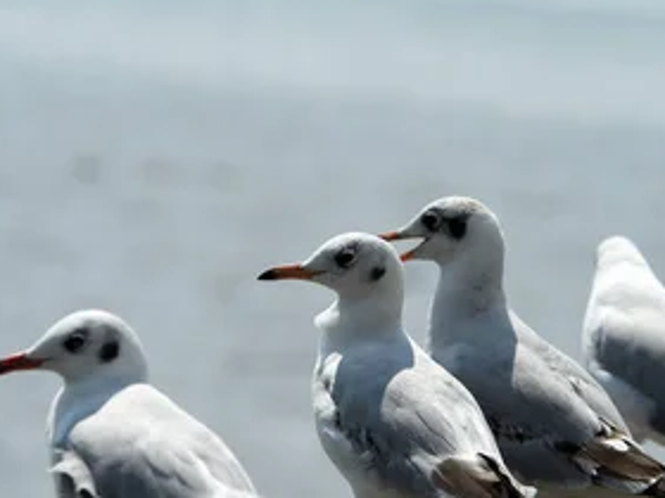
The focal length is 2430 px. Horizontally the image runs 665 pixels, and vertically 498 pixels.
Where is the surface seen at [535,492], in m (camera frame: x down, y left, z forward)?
(0.61, -0.51, 6.05)

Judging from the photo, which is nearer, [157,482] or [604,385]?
[157,482]

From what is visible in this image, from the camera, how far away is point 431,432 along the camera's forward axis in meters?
5.75

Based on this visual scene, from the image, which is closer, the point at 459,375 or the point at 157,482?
the point at 157,482

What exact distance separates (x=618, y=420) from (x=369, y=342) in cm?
76

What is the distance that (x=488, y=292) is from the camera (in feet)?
21.8

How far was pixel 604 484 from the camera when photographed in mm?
6177

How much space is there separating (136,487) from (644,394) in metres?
2.18

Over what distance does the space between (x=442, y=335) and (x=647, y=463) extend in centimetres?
73

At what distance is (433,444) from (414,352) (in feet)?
1.53

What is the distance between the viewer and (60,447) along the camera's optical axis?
18.6ft

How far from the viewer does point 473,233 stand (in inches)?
263

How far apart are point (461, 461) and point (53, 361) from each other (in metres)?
1.02

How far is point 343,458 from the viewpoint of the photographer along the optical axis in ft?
19.4

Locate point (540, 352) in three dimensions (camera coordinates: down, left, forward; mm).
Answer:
(278, -559, 6540)

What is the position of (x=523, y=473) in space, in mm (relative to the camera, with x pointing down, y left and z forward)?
(580, -494, 6282)

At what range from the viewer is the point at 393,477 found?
18.9 ft

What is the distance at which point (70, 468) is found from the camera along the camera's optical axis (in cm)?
553

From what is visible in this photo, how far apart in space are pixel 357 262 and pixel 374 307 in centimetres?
12

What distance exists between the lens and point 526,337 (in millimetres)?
6610
